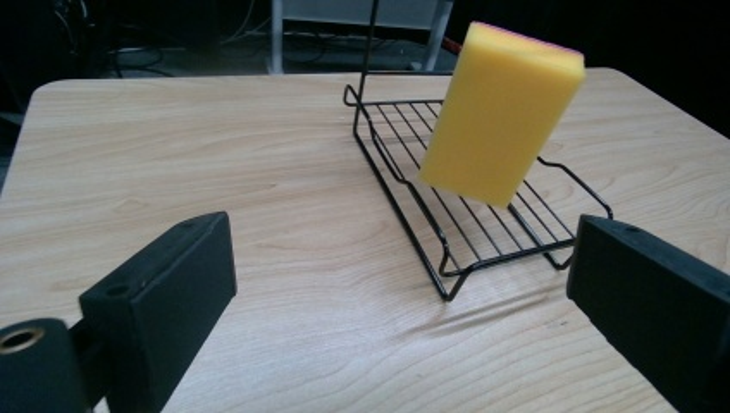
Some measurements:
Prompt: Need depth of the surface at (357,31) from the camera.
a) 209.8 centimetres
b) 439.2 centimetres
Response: a) 209.8 centimetres

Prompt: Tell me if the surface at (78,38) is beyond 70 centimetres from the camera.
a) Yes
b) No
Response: a) Yes

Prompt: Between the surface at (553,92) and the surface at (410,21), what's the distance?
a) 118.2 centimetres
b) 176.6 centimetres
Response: b) 176.6 centimetres

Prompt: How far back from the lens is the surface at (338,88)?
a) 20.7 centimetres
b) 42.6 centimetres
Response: b) 42.6 centimetres

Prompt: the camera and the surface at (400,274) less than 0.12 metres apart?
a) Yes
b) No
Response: b) No

